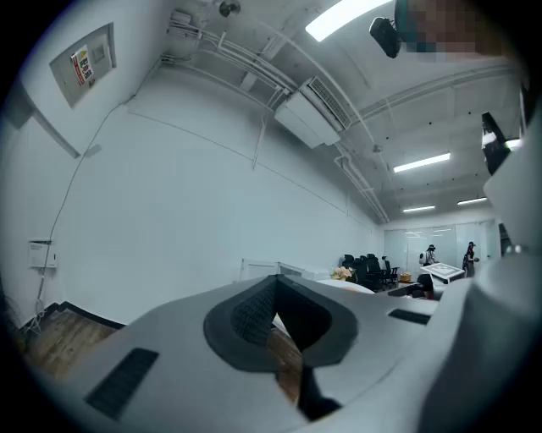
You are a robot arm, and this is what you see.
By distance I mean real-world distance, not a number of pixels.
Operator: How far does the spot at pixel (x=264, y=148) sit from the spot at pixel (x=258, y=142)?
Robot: roughly 0.4ft
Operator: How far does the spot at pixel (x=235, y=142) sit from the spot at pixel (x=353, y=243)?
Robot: roughly 11.7ft
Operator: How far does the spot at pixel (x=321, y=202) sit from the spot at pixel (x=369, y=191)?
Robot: roughly 5.8ft
